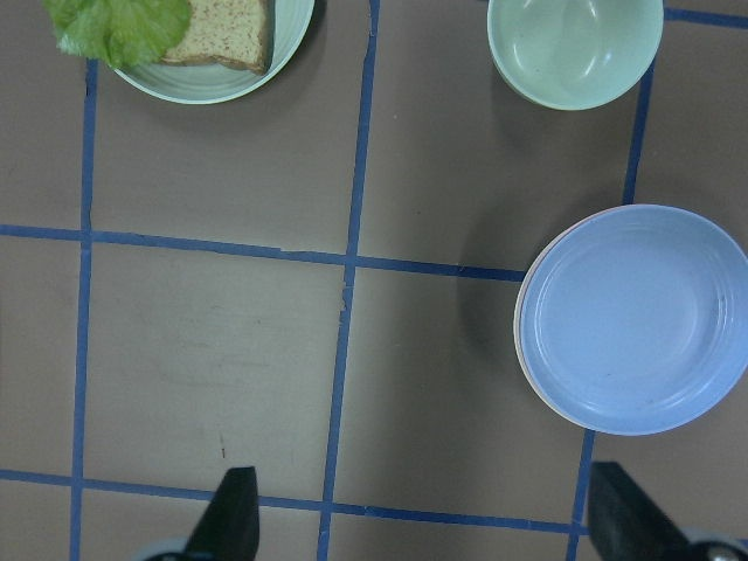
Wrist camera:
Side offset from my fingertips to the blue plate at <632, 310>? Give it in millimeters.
I'd say 222 millimeters right.

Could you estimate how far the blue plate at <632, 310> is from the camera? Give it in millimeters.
496 millimeters from the camera.

